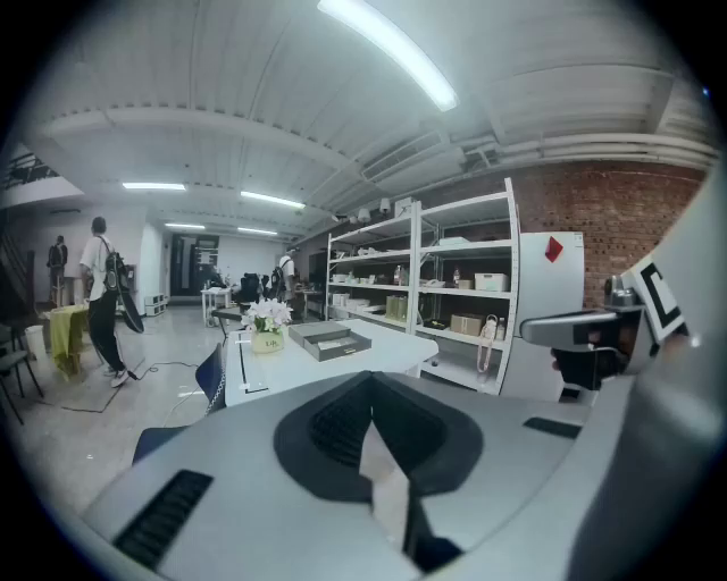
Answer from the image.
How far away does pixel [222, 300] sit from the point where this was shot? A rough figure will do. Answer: 453 cm.
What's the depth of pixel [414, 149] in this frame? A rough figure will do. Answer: 179 cm.
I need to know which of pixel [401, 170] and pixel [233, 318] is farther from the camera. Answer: Pixel [401, 170].
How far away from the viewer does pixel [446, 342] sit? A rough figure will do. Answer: 211 cm.
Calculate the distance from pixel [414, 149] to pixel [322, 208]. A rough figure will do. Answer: 289 cm.
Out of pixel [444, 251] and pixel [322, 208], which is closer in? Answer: Pixel [444, 251].
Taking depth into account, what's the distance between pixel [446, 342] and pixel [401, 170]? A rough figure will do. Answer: 241 cm.
